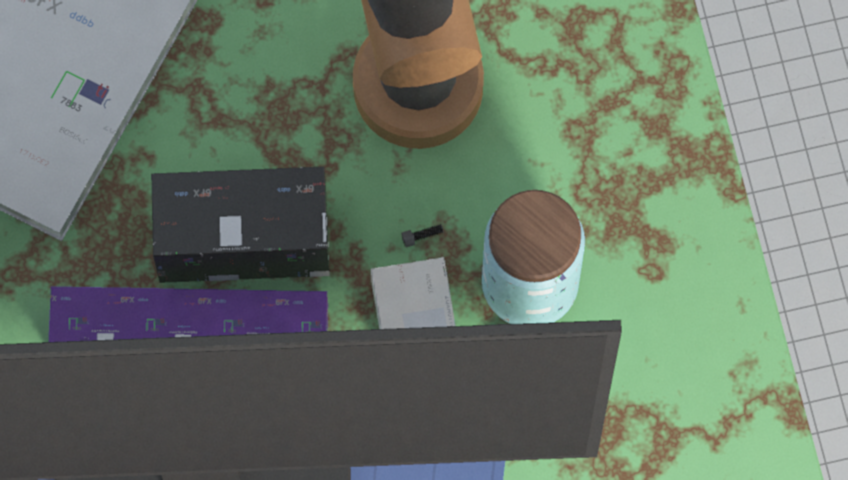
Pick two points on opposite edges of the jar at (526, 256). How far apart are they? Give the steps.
Real size ≈ 7.0 cm
Edges: (484, 254), (581, 260)
Size in pixels = √((581 - 484)² + (260 - 254)²) = 97 px
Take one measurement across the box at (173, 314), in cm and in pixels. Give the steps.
Real size ≈ 20.6 cm
Edges: (50, 314), (327, 314)
Size in pixels = 327 - 50 = 277 px
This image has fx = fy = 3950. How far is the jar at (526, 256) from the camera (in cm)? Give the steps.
Depth = focal length × real size / size in pixels = 3950 × 7.0 / 97 = 285.1 cm
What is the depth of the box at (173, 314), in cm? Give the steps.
Depth = focal length × real size / size in pixels = 3950 × 20.6 / 277 = 293.8 cm
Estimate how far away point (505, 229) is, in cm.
285.2
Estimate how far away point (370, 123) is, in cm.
299.7
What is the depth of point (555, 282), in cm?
286.1
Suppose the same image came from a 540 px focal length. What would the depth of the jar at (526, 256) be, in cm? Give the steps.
Depth = focal length × real size / size in pixels = 540 × 7.0 / 97 = 39.0 cm
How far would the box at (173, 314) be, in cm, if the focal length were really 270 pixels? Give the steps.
Depth = focal length × real size / size in pixels = 270 × 20.6 / 277 = 20.1 cm
